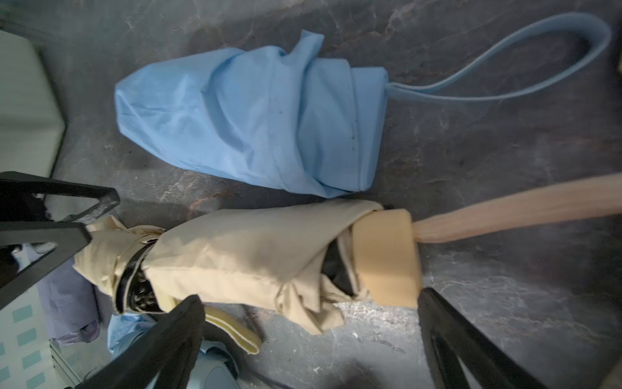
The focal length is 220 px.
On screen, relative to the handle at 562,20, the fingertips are lower.
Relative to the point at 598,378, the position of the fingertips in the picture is higher.
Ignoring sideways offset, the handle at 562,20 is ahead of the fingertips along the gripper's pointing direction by 0.04 m.
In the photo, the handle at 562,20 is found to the right of the gripper.
